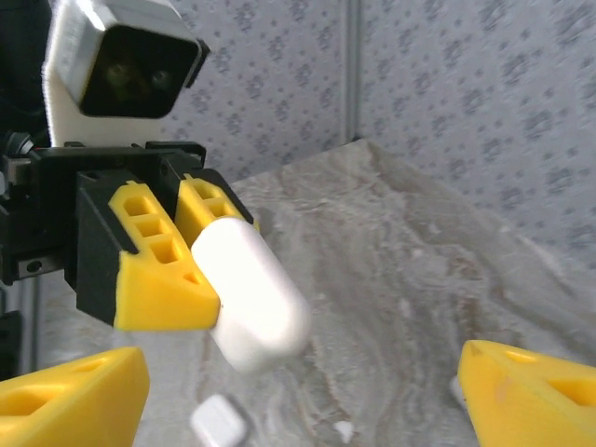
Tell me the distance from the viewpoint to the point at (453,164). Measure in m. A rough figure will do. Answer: Depth: 0.68 meters.
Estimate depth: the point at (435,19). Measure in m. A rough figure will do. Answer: Roughly 0.61 meters from the viewpoint.
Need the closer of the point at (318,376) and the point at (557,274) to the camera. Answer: The point at (318,376), I think.
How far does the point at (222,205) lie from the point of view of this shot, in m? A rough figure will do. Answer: That's 0.17 meters.
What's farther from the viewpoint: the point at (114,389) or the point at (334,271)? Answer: The point at (334,271) is farther.
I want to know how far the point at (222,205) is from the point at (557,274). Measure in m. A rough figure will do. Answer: Around 0.54 meters.
